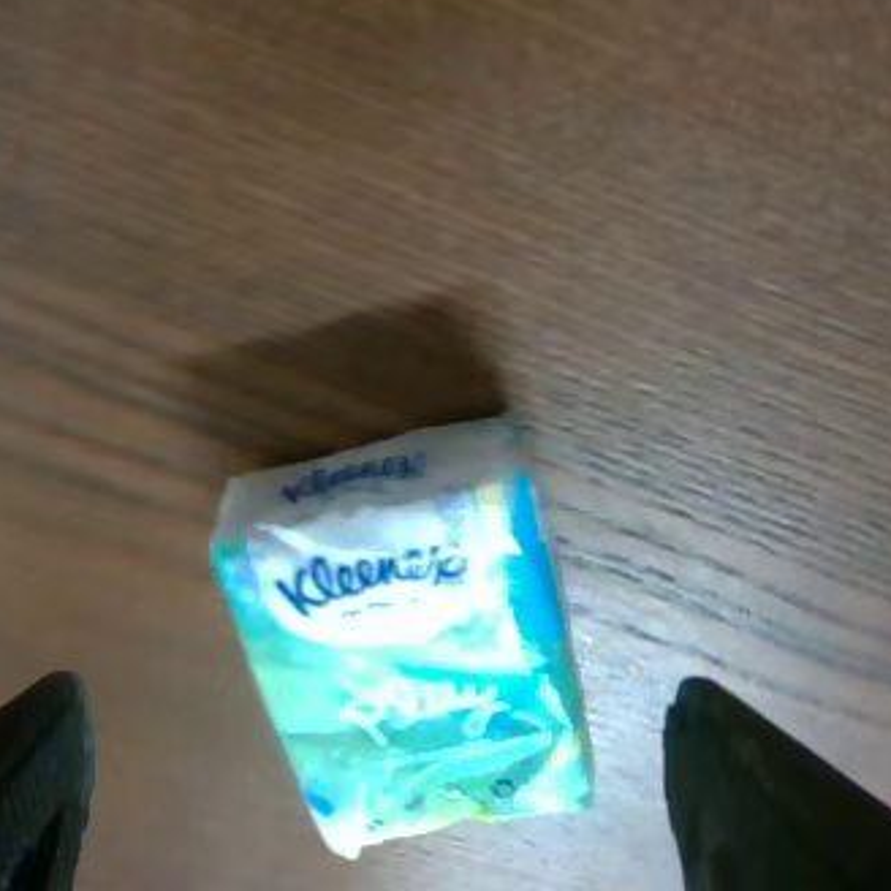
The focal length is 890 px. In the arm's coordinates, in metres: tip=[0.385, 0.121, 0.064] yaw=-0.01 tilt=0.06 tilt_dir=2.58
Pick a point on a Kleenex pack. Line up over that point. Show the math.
Kleenex pack: at (378, 541)
Going straight down, the gripper lands at: (389, 538)
Gap right in the picture: about -0.001 m
Gap up in the picture: about -0.001 m
Picture right, in the arm's axes = (cos(yaw), sin(yaw)) = (cos(-0.01), sin(-0.01)) = (1.000, -0.010)
Picture up, in the arm's axes = (-sin(yaw), cos(yaw)) = (0.010, 1.000)
Move = gap right * picture right + gap up * picture up = -0.001 * (1.000, -0.010) + (-0.001) * (0.010, 1.000) = (-0.001, -0.001) m
New position = tip + move = (0.385, 0.121) + (-0.001, -0.001) = (0.384, 0.120) m
Length of the move = sqrt((-0.001)^2 + (-0.001)^2) = 0.001 m
Lined up already (within 0.02 m)? 0.001 < 0.02, so yes
